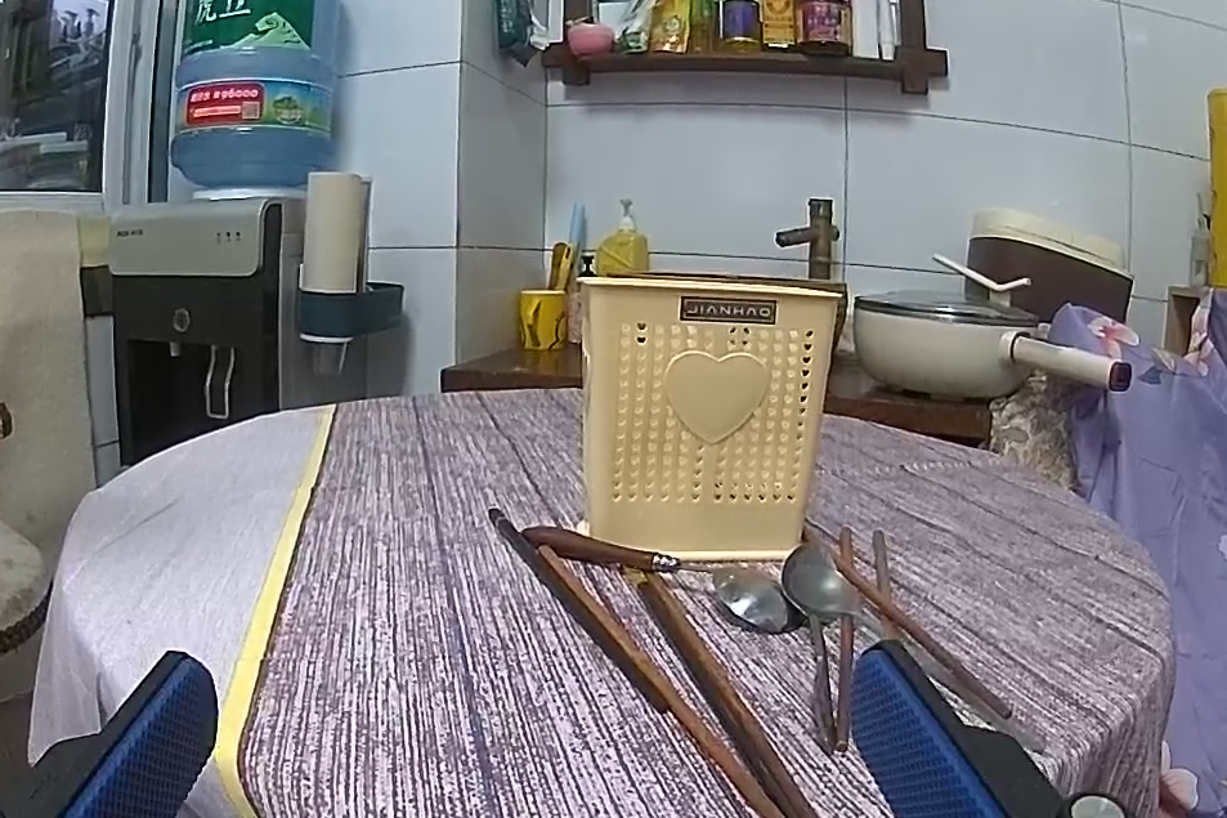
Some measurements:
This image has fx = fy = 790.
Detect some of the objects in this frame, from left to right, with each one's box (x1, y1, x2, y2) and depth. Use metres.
paper towel roll: [300, 171, 370, 294]; 1.017 m
yellow cup: [518, 289, 567, 350]; 1.409 m
beige plastic basket: [582, 274, 838, 562]; 0.418 m
metal spoon: [713, 567, 803, 635]; 0.375 m
metal spoon: [782, 541, 860, 739]; 0.370 m
white cooking pot: [854, 294, 1132, 399]; 0.940 m

